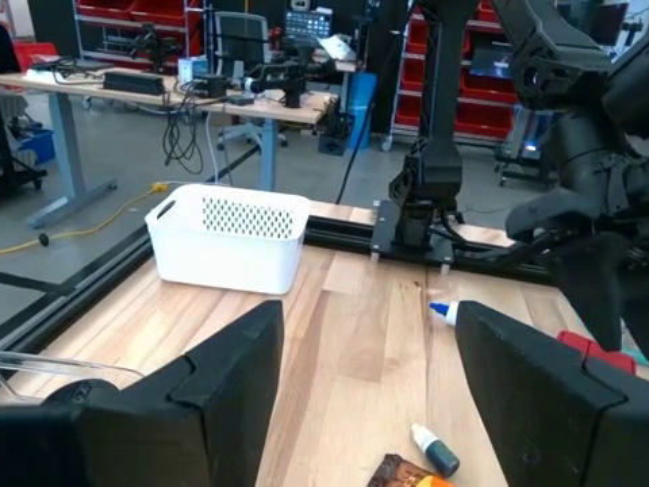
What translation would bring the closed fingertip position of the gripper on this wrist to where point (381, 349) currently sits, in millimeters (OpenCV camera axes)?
(52, 99, 381)

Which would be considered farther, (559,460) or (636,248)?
(636,248)

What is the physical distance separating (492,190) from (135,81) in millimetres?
2747

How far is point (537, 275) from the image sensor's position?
2.114 feet

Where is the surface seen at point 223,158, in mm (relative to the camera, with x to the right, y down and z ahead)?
(-811, -682, 3561)

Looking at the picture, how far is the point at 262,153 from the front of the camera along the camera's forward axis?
2.238m

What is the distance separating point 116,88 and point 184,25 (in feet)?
7.666

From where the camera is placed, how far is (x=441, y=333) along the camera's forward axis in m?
0.525

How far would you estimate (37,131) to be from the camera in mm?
2940

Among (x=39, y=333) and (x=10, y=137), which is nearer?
(x=39, y=333)

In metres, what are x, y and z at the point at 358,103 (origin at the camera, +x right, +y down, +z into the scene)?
(0.293, -1.181, 3.700)

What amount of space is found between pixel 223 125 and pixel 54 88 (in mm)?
1948

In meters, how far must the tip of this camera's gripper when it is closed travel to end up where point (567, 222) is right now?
0.246

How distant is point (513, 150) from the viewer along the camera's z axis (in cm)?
372.7

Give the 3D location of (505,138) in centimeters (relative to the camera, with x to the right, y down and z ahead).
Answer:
(165.6, -95.9, 397.2)

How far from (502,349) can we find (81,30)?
5.223 metres

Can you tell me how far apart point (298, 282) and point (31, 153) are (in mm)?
2940

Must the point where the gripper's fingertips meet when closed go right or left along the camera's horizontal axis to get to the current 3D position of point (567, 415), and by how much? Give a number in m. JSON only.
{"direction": "right", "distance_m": 0.024}

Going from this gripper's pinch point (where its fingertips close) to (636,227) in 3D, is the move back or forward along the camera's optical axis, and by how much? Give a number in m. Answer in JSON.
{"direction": "forward", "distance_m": 0.205}

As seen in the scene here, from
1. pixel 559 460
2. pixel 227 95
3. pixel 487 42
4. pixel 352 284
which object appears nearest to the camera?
pixel 559 460

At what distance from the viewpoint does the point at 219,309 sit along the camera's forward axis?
53.0 cm

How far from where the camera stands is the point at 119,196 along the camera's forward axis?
2854 millimetres

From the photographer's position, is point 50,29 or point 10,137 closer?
point 10,137

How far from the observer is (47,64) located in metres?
2.149

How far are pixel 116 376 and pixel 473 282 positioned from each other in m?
0.476

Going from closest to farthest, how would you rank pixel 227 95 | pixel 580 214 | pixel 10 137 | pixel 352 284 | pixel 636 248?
1. pixel 580 214
2. pixel 636 248
3. pixel 352 284
4. pixel 227 95
5. pixel 10 137

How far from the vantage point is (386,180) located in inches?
138.77
